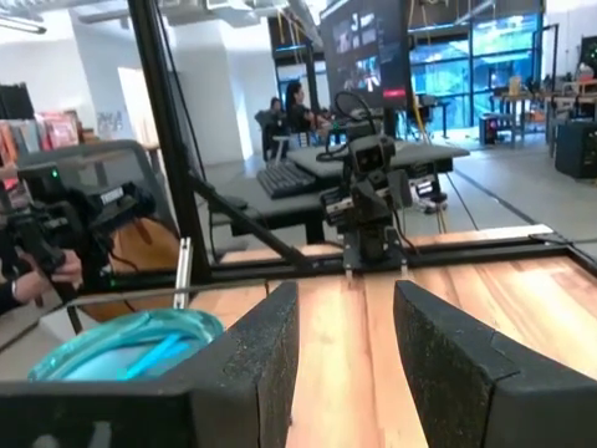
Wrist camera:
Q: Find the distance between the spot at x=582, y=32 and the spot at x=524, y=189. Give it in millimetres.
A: 2617 millimetres
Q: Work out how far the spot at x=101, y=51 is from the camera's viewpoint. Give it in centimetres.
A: 463.6 centimetres
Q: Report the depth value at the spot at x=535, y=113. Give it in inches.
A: 226.2 inches
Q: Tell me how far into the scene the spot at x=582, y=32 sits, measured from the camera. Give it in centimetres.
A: 508.6 centimetres
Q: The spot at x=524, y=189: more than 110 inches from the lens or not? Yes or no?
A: yes
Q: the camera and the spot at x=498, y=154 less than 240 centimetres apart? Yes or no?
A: no
